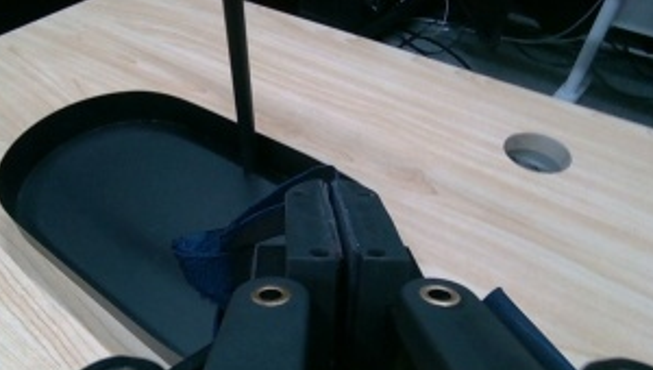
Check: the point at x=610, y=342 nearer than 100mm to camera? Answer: No.
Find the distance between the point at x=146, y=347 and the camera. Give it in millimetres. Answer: 249mm.
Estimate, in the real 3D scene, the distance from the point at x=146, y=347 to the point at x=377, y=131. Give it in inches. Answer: 9.6in.
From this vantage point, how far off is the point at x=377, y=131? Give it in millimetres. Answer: 397mm.
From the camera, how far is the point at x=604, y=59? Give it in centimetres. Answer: 181.6cm.
